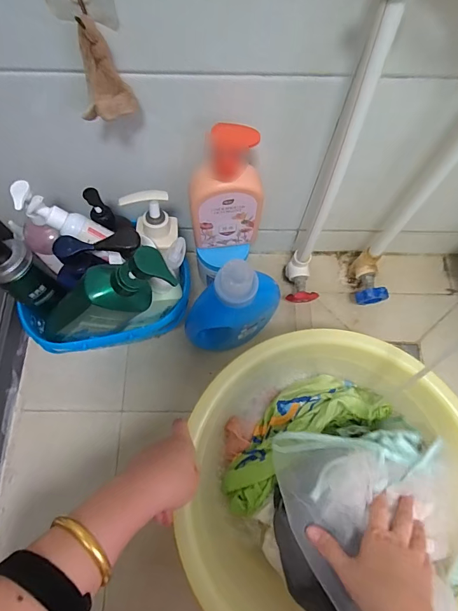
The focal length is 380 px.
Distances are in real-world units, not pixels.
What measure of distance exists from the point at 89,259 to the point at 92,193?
93 mm

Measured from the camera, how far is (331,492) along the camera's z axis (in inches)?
17.49

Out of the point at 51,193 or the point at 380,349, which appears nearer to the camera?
the point at 380,349

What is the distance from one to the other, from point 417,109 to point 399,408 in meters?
0.404

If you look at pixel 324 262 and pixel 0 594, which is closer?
pixel 0 594

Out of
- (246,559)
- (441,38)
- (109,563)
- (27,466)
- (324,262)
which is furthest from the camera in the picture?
(324,262)

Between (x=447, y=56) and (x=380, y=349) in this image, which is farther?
(x=380, y=349)

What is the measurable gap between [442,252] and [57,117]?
28.01 inches

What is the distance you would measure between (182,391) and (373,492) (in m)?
0.331

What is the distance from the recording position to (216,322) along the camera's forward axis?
540mm

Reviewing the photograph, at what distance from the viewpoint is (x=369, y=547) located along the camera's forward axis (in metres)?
0.390

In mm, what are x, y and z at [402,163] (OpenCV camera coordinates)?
(238, -195, 516)

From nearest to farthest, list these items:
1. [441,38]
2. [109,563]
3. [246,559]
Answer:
[109,563]
[441,38]
[246,559]

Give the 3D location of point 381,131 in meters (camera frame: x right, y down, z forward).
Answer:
(0.199, -0.227, 0.491)

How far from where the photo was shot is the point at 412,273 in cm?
73.6

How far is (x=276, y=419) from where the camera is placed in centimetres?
57.7

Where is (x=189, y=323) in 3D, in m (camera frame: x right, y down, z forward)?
(-0.058, 0.027, 0.555)

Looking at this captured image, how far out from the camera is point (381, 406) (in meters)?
0.540

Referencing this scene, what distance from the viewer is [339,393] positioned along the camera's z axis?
57.5cm

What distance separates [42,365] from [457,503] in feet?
2.147

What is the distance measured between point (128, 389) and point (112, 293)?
0.274 meters

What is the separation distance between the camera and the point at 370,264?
0.636 m

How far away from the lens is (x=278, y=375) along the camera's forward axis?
0.603 metres
